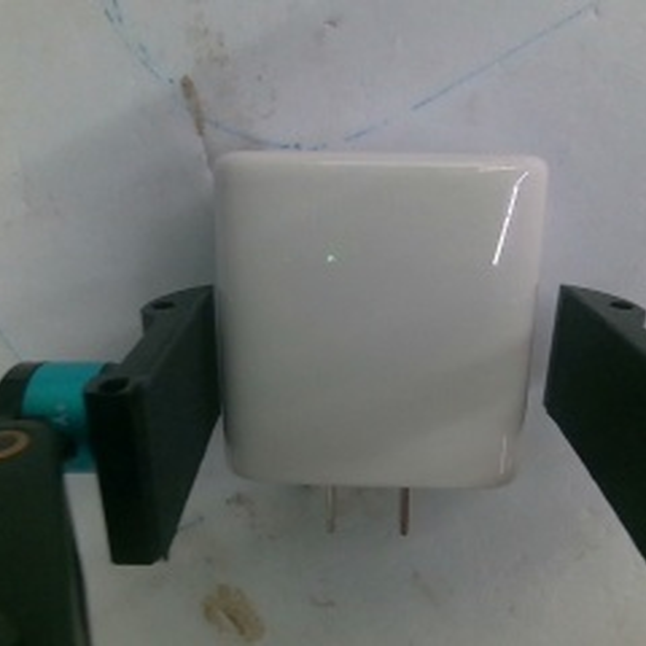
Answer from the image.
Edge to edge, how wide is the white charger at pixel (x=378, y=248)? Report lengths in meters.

Best guess: 0.041 m.

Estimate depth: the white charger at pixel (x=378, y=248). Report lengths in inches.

The camera is 2.9 in from the white charger at pixel (x=378, y=248).

